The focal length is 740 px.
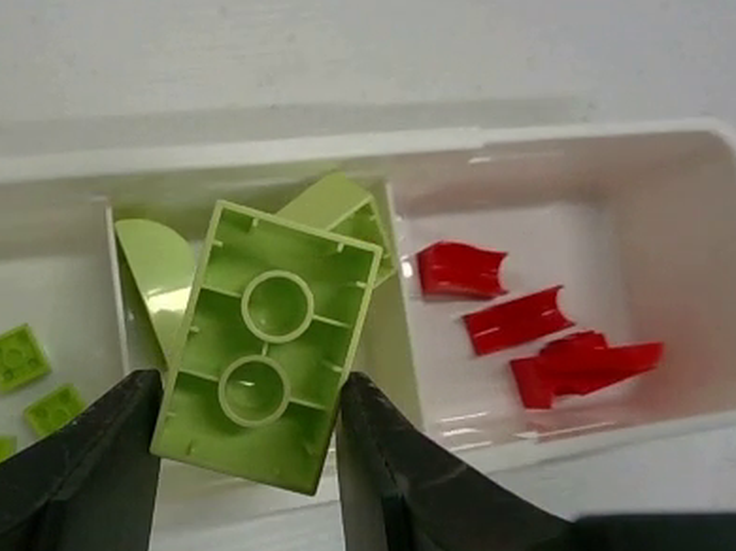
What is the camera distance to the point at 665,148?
0.261 metres

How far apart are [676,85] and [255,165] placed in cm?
21.2

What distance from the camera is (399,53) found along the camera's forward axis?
0.950 ft

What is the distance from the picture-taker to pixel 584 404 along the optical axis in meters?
0.279

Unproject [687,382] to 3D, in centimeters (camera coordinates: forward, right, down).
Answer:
(27.5, 11.4, 3.8)

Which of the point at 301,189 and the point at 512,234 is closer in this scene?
the point at 301,189

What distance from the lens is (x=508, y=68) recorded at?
304 millimetres

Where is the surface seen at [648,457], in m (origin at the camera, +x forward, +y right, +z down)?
(0.296, 0.108, 0.071)

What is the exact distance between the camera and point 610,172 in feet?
0.917

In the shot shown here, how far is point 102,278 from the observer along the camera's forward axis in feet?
0.770

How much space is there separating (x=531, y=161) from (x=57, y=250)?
0.156 meters

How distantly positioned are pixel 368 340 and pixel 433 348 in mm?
30

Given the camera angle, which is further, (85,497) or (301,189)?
(301,189)

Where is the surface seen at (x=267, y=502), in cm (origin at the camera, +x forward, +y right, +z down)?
(24.5, -3.4, 7.7)

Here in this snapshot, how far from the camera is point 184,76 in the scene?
0.260 metres

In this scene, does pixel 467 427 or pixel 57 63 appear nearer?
pixel 57 63

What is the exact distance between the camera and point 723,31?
1.125 feet

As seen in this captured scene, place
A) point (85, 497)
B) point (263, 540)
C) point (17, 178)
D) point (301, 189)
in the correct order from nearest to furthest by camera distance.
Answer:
point (85, 497), point (17, 178), point (301, 189), point (263, 540)

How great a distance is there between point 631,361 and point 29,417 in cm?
20.0

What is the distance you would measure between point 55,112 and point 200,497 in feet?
0.457

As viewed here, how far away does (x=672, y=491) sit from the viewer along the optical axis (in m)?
0.297

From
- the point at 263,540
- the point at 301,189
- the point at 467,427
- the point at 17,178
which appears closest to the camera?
the point at 17,178

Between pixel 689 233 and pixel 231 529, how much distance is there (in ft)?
0.622
